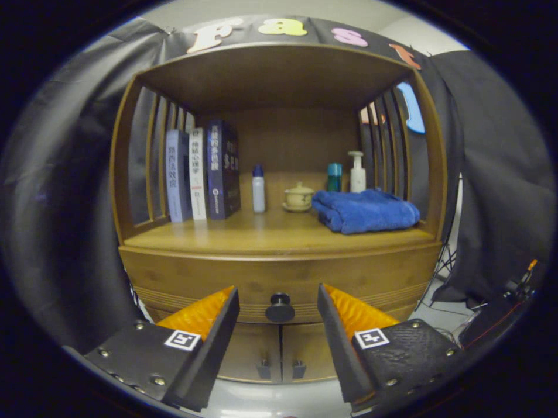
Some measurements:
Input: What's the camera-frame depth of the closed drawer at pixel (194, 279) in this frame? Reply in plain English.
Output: From where the picture was taken, the closed drawer at pixel (194, 279) is about 23.9 cm away.
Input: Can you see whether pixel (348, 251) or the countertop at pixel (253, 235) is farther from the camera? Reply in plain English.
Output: From the camera's viewpoint, the farther of pixel (348, 251) and the countertop at pixel (253, 235) is the countertop at pixel (253, 235).
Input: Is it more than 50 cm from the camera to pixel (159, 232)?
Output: No
